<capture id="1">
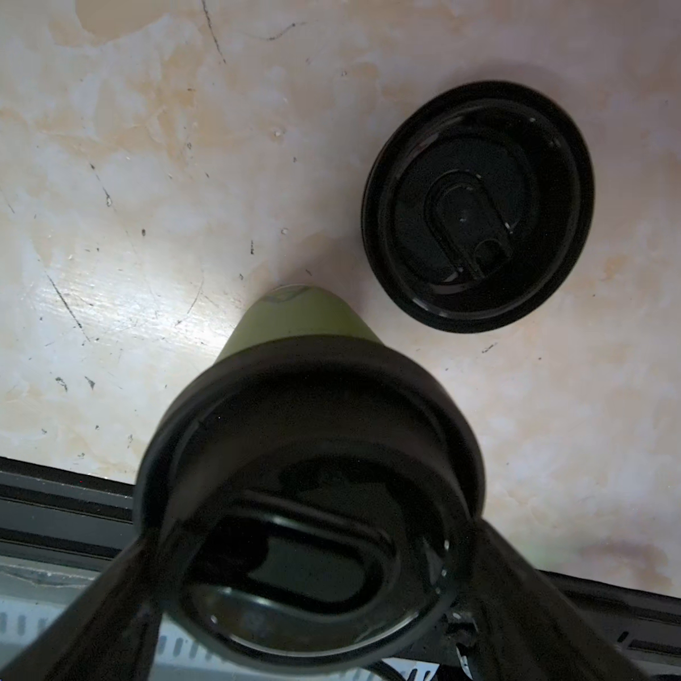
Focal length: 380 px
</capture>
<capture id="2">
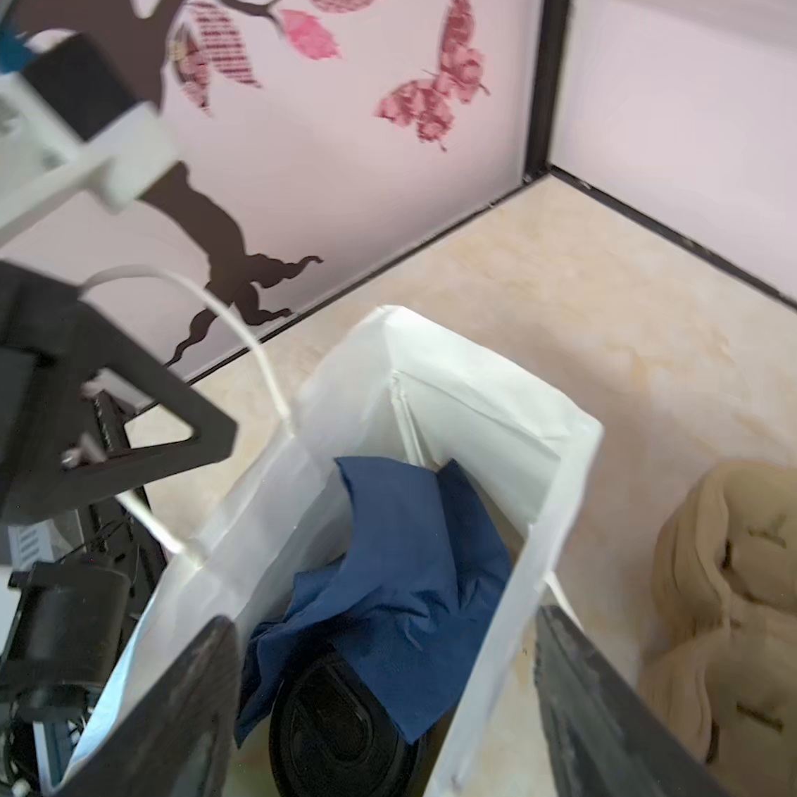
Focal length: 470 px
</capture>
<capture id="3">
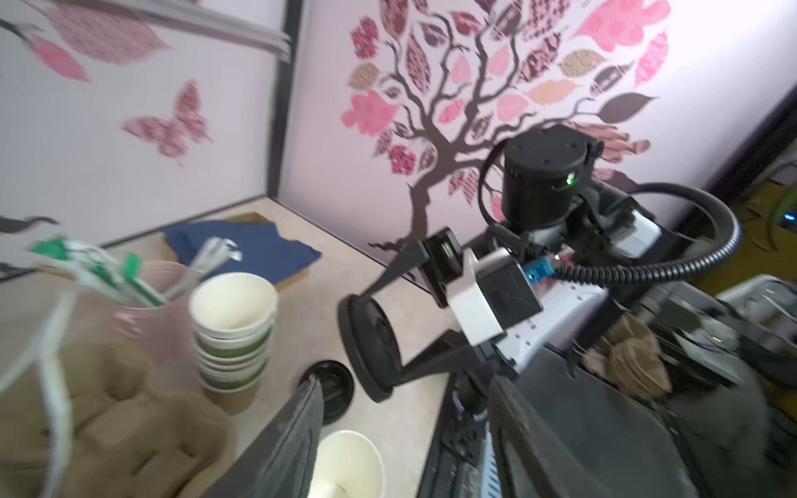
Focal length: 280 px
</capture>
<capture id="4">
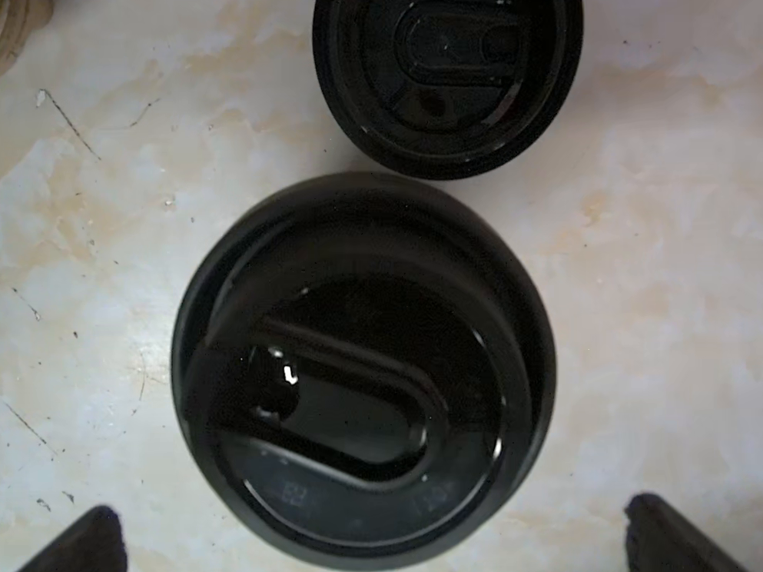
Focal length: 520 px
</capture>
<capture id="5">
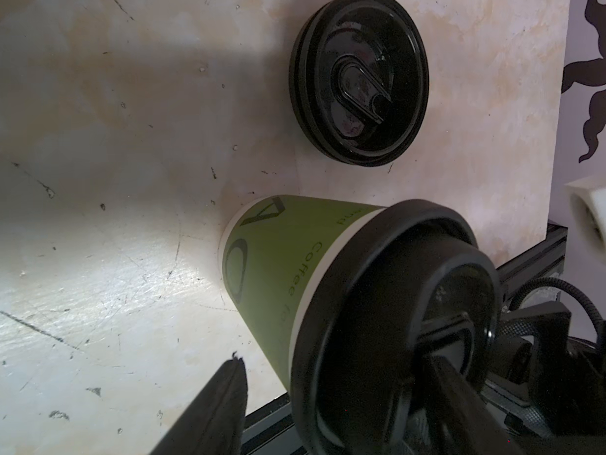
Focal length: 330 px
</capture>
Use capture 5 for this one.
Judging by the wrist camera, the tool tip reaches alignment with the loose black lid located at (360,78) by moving up.
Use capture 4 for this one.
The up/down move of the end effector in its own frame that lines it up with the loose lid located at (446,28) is 3 inches up.
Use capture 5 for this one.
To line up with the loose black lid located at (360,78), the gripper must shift right.
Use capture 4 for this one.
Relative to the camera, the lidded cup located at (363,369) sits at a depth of 4 inches.
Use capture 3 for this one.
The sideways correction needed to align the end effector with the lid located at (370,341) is 1 inch left.
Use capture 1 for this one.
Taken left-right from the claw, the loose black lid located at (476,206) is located 3 inches right.
